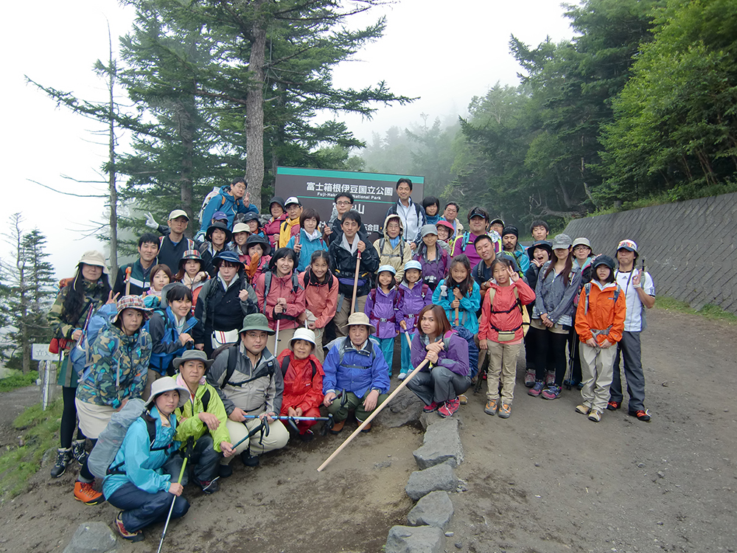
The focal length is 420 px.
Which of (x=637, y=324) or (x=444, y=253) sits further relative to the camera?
(x=444, y=253)

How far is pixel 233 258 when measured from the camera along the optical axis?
19.1 feet

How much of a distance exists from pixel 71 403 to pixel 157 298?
1592 mm

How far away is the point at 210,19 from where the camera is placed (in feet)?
39.0

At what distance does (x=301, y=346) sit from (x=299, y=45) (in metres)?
15.0

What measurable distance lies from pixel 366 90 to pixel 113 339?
12.8m

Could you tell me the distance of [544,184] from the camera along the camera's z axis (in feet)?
106

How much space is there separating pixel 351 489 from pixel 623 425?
3.83 meters

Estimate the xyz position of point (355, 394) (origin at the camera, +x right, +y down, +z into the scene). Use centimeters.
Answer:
(-17, 159, 563)

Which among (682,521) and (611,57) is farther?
(611,57)

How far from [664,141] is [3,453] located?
20814 mm

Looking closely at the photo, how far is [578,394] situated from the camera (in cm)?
648

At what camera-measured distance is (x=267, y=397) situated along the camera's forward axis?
5.18 metres

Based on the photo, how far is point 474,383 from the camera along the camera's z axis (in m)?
6.61

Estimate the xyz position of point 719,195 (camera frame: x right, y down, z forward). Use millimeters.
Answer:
(9655, -2219, 11445)

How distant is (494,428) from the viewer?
5254 millimetres

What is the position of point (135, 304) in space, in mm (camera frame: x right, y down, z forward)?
(-2548, 303, 4562)

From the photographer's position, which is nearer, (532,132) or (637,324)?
(637,324)

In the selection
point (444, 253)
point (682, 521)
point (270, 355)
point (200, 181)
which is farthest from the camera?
point (200, 181)

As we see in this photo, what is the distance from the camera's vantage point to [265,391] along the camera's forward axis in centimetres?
517

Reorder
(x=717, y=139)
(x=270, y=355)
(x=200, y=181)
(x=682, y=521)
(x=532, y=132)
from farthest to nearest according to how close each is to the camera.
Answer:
(x=532, y=132) > (x=200, y=181) > (x=717, y=139) > (x=270, y=355) > (x=682, y=521)

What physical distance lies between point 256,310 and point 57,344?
2.41m

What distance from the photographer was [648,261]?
1341cm
